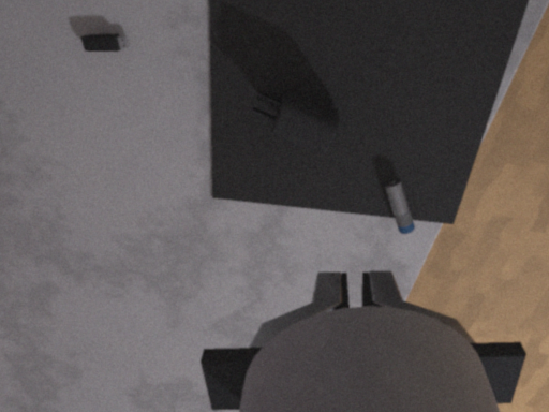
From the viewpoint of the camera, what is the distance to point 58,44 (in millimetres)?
346

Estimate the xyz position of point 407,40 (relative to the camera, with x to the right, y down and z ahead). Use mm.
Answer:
(95, -117, 312)

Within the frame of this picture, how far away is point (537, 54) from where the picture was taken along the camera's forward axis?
0.889 m

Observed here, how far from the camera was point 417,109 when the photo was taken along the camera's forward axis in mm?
336

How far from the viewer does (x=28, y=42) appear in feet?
1.141

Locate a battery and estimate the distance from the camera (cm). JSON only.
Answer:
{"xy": [399, 205], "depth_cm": 36.5}

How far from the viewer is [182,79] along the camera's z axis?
1.143 feet

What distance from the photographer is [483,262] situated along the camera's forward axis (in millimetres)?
1179

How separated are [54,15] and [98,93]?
56 mm

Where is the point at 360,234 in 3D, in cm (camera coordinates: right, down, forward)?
(8.0, 2.6, 40.4)

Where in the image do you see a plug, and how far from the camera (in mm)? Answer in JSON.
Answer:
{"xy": [104, 42], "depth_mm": 333}

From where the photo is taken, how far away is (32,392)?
0.570m

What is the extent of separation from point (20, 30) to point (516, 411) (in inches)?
70.23

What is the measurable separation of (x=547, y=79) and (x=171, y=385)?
3.065 ft

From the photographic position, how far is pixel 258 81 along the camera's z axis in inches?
13.39
